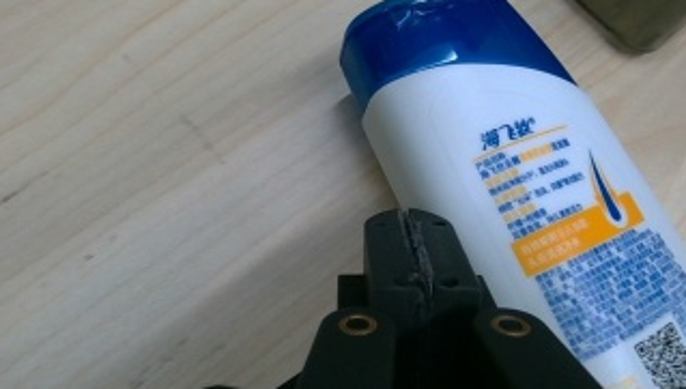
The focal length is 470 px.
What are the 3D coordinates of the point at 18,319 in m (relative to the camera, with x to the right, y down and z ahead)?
(-0.078, 0.030, 0.113)

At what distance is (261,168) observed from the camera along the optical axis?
13.0 centimetres

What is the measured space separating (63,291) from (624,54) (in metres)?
0.180

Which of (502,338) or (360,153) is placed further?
(360,153)

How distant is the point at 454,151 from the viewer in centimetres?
10.9

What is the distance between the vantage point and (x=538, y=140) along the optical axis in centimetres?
10.7

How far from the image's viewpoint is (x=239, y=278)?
0.394ft

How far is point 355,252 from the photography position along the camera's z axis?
0.408ft

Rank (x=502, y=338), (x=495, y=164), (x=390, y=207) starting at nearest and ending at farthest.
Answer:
(x=502, y=338) < (x=495, y=164) < (x=390, y=207)

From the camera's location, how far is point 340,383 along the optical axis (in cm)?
5.8

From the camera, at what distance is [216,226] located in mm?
124

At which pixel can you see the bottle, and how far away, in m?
(542, 207), 0.102 m

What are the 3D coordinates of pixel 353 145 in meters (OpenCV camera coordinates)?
(0.003, -0.014, 0.135)

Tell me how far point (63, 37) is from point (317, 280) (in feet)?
0.332

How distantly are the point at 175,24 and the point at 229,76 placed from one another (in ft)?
0.077

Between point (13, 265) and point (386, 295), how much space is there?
0.321 feet

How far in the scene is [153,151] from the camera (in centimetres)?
13.0

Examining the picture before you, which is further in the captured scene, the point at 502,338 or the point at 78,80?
the point at 78,80
